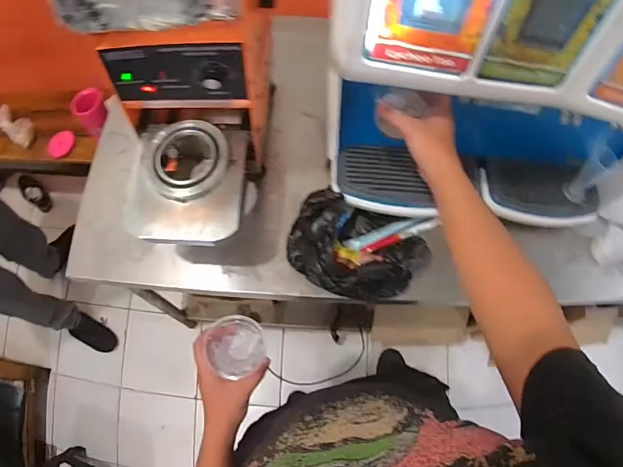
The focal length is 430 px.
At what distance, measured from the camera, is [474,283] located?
0.444 m

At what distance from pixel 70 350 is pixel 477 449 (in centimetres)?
166.9

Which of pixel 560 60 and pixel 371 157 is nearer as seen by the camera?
pixel 560 60

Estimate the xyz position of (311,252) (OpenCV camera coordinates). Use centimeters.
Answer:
(-0.1, 3.0, 70.4)

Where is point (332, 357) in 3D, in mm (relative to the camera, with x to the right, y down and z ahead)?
(71, 443, 1504)

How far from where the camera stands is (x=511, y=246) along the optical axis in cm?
43.6

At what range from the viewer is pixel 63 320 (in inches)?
52.65

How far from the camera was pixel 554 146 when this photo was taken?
0.632 m

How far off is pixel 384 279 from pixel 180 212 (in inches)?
13.62

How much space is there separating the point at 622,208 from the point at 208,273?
863mm

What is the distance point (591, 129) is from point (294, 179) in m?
0.562

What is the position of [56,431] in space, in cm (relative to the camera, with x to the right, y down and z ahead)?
(-102.0, 76.4, 134.3)

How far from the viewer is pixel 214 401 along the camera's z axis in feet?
1.775

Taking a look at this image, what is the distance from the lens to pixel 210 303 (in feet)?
4.603

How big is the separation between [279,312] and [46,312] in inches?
32.17

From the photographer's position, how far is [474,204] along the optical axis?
46.8cm

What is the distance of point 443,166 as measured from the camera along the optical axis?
0.497 m

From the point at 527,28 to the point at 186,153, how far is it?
59.5 centimetres

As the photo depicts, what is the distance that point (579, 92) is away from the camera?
1.385ft
